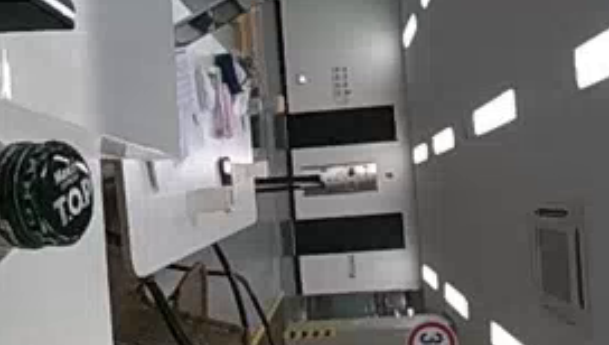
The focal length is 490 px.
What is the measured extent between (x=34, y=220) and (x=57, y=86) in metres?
0.292

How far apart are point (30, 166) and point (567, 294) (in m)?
3.743

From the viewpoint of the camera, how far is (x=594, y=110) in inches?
115.05

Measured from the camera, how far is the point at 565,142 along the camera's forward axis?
10.654 feet

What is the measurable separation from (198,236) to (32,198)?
989mm

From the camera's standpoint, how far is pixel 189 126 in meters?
1.136

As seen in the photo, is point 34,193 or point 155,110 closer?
point 34,193

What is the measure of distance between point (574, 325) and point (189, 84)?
3.174 meters

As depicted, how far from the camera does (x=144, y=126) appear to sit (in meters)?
0.446

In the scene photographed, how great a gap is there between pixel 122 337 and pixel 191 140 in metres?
0.548

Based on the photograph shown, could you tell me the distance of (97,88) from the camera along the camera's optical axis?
45.4cm

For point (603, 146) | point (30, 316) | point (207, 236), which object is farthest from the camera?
point (603, 146)

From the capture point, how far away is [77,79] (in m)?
0.437

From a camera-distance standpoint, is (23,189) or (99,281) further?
(99,281)

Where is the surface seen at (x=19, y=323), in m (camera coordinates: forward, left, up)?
(0.331, 0.199, -0.105)

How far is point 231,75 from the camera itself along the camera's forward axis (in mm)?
1518

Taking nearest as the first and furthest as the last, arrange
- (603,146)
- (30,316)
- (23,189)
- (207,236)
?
(23,189), (30,316), (207,236), (603,146)

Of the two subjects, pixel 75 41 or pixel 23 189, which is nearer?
pixel 23 189

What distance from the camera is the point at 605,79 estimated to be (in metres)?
2.799

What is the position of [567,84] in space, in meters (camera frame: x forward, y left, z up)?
(3.204, -1.726, 0.580)

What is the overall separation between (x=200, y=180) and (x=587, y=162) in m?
2.707

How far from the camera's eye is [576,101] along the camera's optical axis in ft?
10.156

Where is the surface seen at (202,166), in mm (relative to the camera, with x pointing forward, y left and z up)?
(1218, 255, 13)
